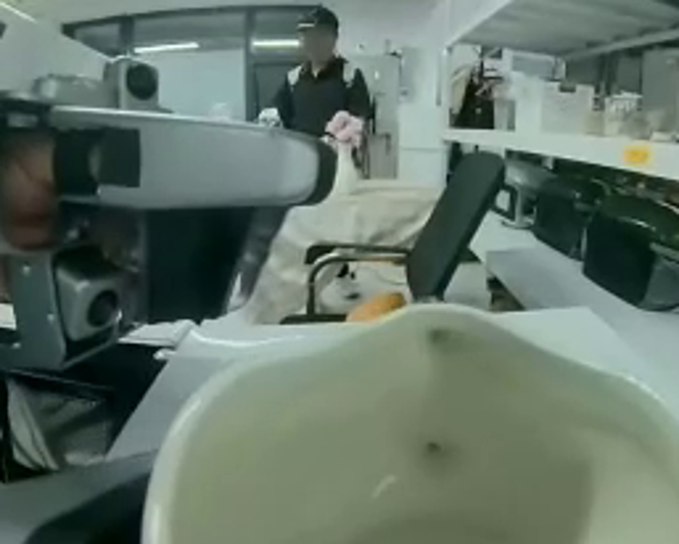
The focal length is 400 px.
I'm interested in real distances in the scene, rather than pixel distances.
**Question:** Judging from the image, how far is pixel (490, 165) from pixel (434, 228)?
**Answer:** Estimated: 11.8in.

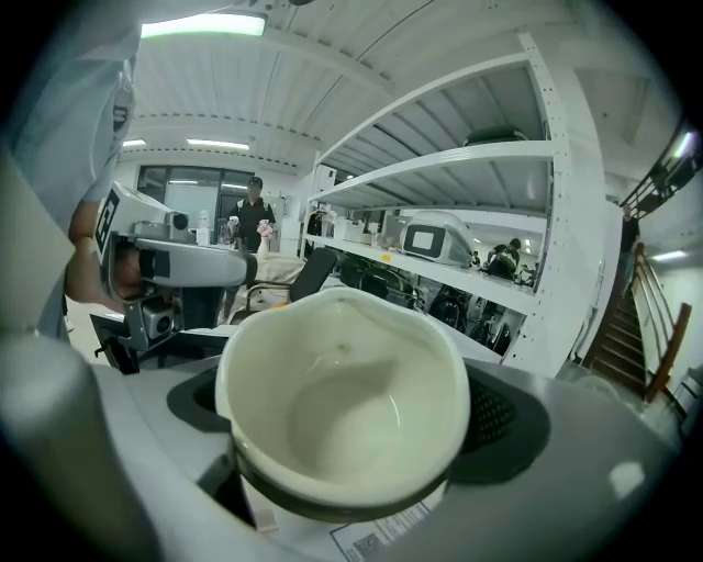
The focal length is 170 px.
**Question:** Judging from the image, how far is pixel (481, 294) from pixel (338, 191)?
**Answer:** Estimated: 45.6in.

